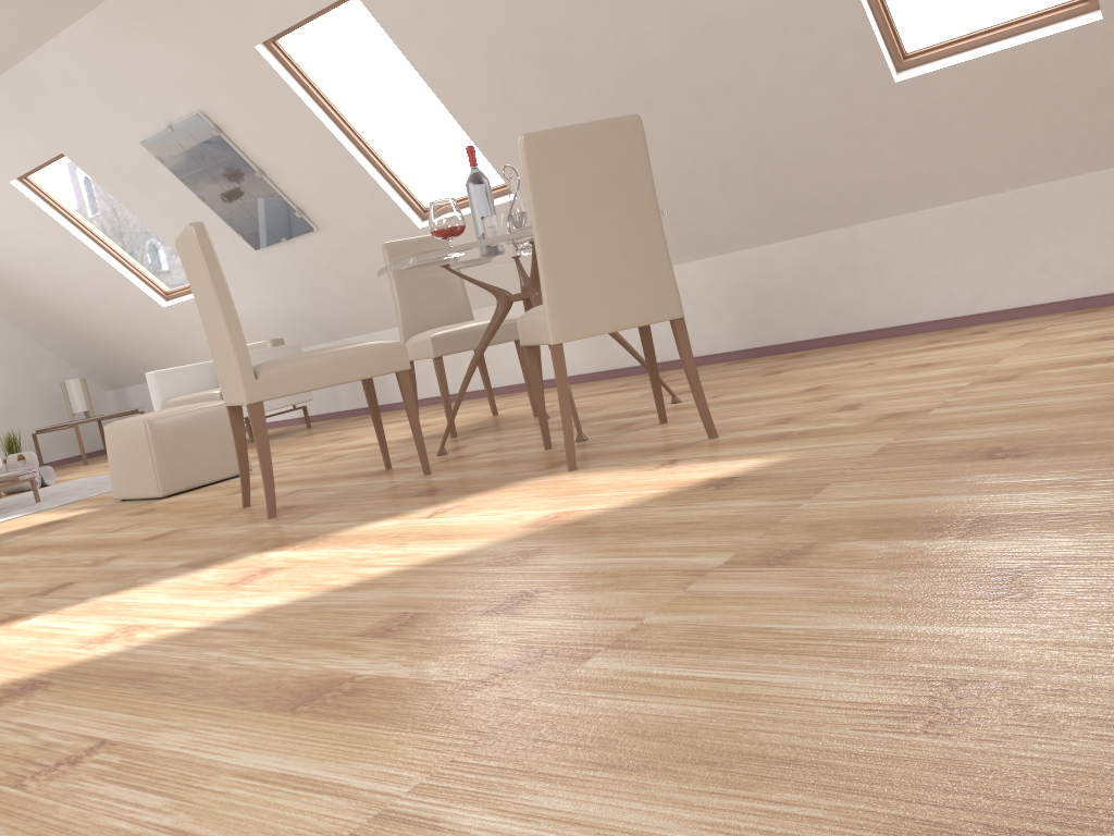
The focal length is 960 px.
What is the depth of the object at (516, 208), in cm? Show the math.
Opposite edges: (511, 164), (511, 233)
Actual span ≈ 27.7 cm
Span in pixels = 233 − 164 = 69 px
Depth = focal length × actual span / span in pixels = 960 × 27.7 / 69 = 385.4 cm
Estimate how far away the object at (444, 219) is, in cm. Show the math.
Opposite edges: (450, 198), (450, 246)
Actual span ≈ 17.7 cm
Span in pixels = 246 − 198 = 48 px
Depth = focal length × actual span / span in pixels = 960 × 17.7 / 48 = 354.0 cm
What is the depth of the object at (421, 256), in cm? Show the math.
Opposite edges: (392, 261), (450, 253)
Actual span ≈ 22.4 cm
Span in pixels = √((450 − 392)² + (261 − 253)²) = 59 px
Depth = focal length × actual span / span in pixels = 960 × 22.4 / 59 = 364.5 cm
